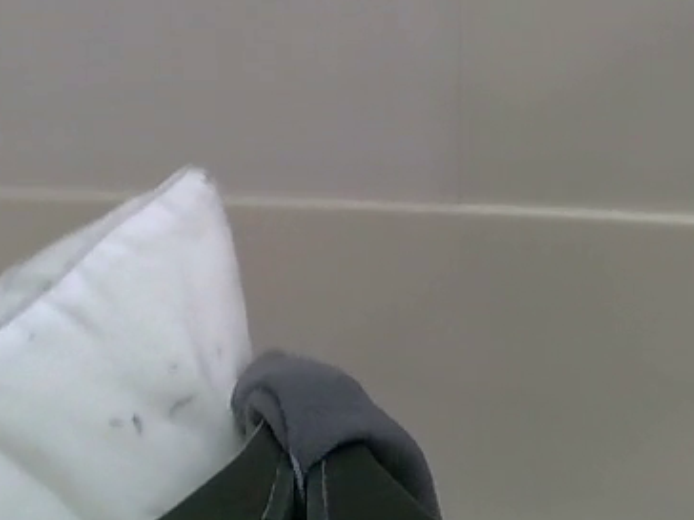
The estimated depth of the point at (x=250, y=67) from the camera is 0.66 metres.
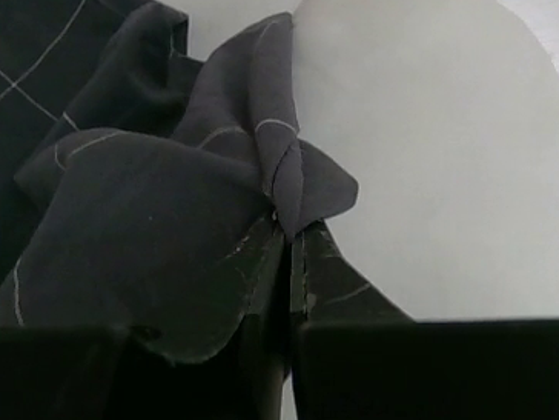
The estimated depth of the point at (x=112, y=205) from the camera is 0.17 metres.
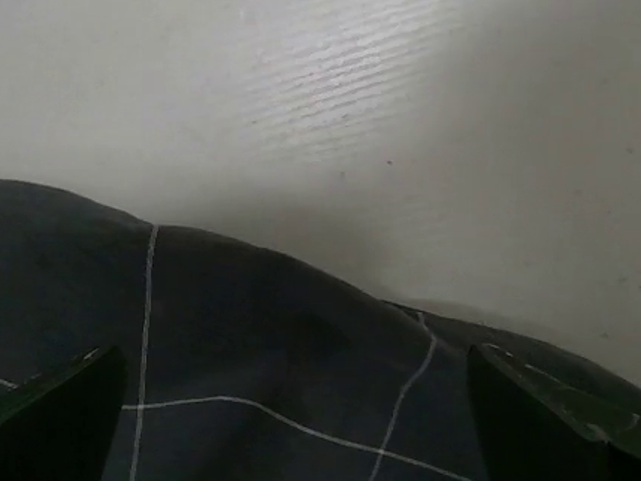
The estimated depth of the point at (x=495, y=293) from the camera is 0.19 metres.
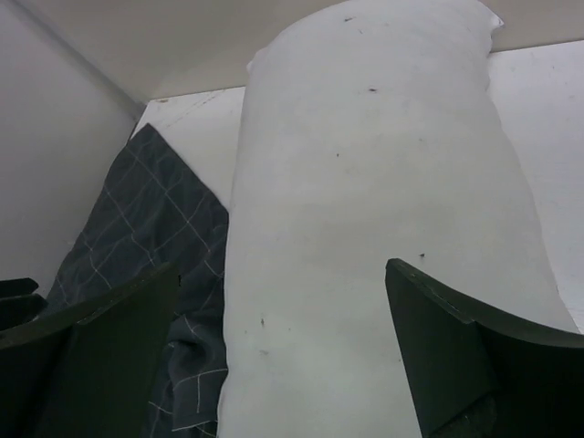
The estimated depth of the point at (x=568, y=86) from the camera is 0.44 metres.
